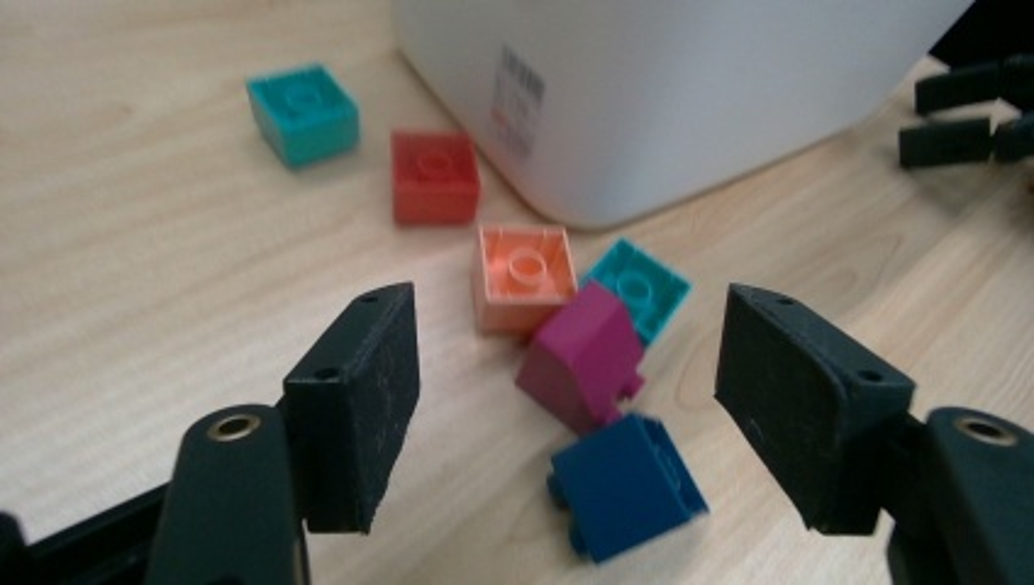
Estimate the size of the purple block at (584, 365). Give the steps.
Real size: about 4.0 cm
Edges: (550, 408), (628, 312)
Size in the image = sqrt((628 - 550)^2 + (408 - 312)^2) = 124 px
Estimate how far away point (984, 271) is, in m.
0.267
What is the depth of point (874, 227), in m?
0.270
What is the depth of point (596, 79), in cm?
15.8
